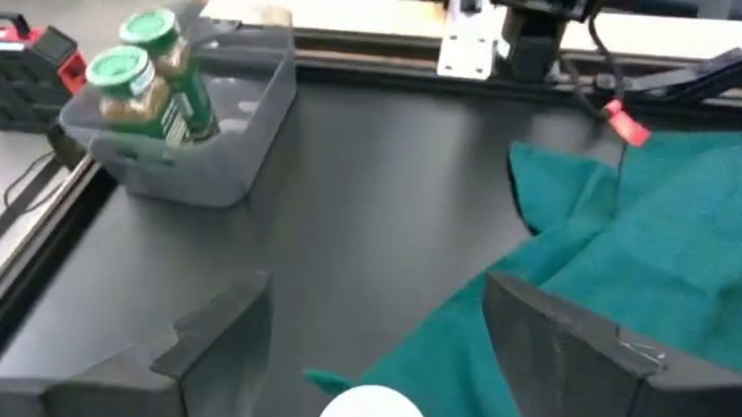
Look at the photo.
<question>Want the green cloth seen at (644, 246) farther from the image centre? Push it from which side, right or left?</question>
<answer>Left.</answer>
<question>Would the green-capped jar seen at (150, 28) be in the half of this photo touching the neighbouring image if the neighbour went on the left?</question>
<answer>Yes.</answer>
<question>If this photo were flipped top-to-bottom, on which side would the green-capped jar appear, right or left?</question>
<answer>Left.</answer>
